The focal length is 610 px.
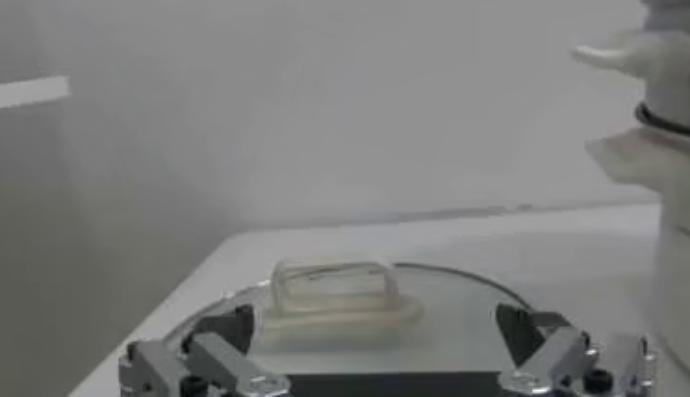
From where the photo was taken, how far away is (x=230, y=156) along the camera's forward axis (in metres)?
0.742

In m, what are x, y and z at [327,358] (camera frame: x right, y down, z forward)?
(-0.013, 0.112, 0.433)

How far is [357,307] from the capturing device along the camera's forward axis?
1.434 feet

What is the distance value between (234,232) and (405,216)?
0.216 m

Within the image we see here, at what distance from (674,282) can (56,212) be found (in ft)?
2.408

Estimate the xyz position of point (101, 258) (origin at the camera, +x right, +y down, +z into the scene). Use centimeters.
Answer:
(-32.6, 8.0, 81.5)

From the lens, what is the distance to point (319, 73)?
2.277ft

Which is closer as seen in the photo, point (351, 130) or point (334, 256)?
point (334, 256)

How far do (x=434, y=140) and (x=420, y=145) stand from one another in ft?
0.059

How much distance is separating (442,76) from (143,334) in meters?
0.403

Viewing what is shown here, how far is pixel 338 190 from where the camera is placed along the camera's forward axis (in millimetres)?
729

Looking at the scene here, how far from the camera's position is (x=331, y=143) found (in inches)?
28.13

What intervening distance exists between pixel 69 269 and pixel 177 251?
0.165m

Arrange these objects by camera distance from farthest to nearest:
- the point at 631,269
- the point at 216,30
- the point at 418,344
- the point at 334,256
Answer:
1. the point at 216,30
2. the point at 334,256
3. the point at 631,269
4. the point at 418,344

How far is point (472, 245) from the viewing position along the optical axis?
609 millimetres

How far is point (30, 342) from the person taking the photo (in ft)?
2.877

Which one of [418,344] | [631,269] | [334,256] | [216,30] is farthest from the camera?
[216,30]

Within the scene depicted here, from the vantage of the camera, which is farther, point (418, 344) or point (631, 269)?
point (631, 269)

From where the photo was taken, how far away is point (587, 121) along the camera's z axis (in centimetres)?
65.6

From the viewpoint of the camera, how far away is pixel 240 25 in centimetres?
69.4

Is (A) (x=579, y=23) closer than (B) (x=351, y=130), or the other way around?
(A) (x=579, y=23)

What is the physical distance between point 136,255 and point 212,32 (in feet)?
1.017

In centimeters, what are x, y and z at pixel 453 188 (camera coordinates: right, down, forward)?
(12.5, -1.2, 70.4)
